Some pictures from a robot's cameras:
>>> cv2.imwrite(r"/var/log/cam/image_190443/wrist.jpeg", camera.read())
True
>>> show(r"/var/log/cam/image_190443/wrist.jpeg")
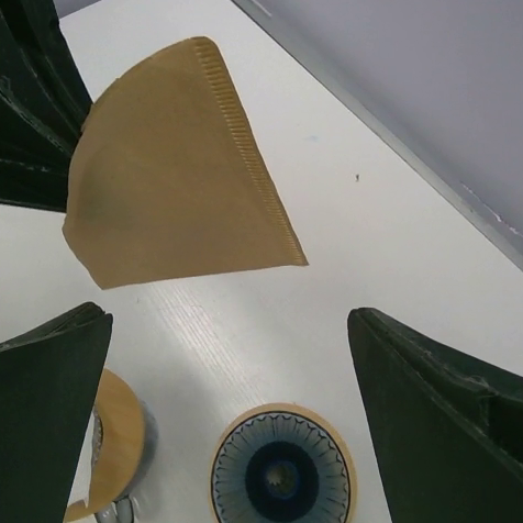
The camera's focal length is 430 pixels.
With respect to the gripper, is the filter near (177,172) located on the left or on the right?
Pretty sure it's left.

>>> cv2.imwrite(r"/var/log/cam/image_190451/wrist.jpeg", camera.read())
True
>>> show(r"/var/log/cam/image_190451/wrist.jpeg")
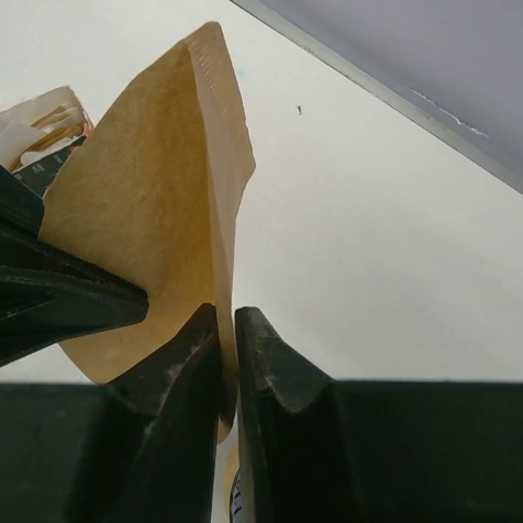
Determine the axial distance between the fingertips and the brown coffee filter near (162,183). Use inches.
Looks like 0.7 inches.

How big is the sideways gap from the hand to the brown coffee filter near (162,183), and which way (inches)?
Best guess: 0.8 inches to the left.

